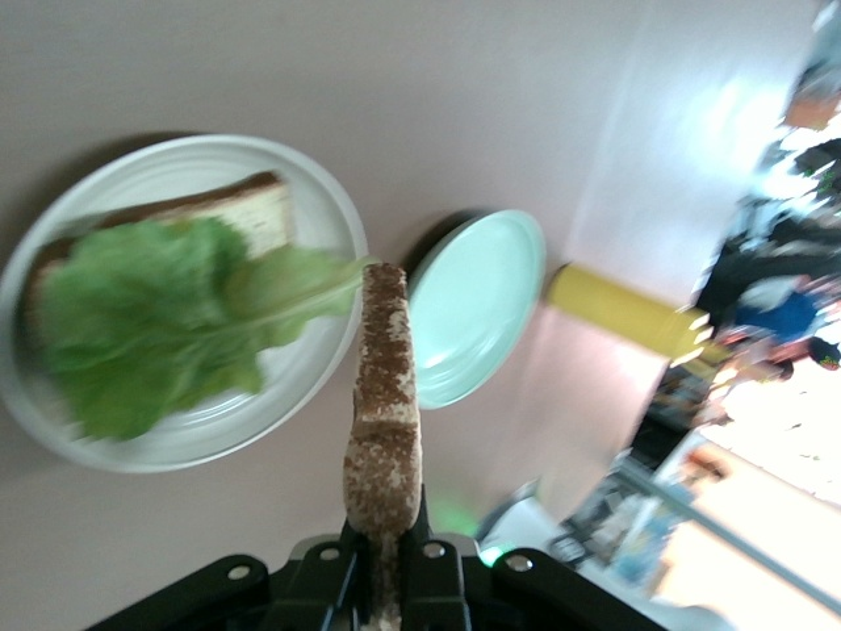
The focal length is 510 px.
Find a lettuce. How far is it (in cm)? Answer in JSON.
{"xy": [159, 314], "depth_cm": 25.3}
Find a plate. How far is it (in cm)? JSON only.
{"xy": [179, 167], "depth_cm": 25.5}
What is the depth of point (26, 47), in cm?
20.1
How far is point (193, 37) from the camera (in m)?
0.240
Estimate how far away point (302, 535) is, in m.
0.479
